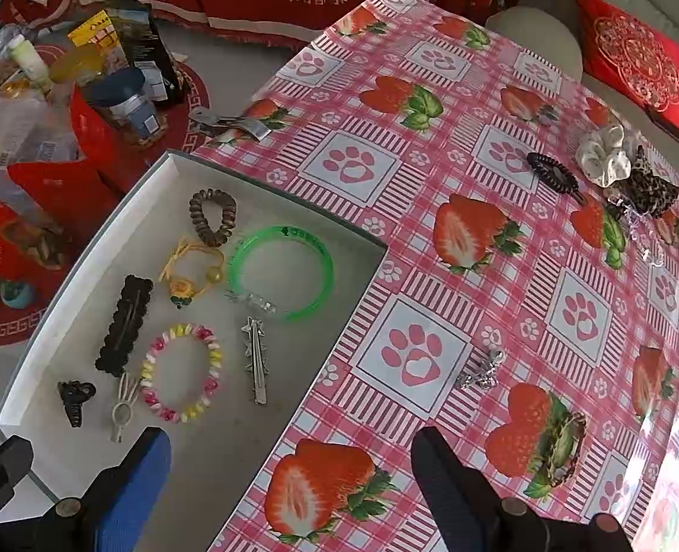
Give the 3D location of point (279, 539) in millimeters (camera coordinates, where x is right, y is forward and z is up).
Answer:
(-37, 202, -181)

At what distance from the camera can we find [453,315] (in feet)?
0.887

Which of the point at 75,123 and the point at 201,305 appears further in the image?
the point at 75,123

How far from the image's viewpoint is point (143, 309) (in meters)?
0.245

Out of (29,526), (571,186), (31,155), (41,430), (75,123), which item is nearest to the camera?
(29,526)

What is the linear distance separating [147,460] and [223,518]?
0.158 metres

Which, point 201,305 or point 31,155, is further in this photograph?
point 31,155

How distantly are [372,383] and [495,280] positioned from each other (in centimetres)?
13.5

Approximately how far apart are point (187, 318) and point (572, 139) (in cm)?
47.7

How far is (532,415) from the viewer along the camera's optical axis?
0.803ft

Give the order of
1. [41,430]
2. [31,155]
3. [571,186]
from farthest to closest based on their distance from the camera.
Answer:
[31,155] > [571,186] > [41,430]

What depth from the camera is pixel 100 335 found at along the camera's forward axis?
0.792 ft

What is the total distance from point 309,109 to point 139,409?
32.1 cm

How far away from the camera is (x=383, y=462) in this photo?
0.227 m

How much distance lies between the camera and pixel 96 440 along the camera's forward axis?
0.207 metres

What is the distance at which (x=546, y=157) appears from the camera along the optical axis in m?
0.337

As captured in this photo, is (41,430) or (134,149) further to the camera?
(134,149)

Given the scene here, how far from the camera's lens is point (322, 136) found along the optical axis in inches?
13.16

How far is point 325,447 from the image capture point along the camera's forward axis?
229mm

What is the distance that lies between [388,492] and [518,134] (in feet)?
1.254

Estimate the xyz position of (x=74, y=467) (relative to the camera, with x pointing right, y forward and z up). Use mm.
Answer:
(-203, 197, -142)

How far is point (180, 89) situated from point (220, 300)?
1.811ft

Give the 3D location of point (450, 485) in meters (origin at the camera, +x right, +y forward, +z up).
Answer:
(0.032, 0.082, -0.054)
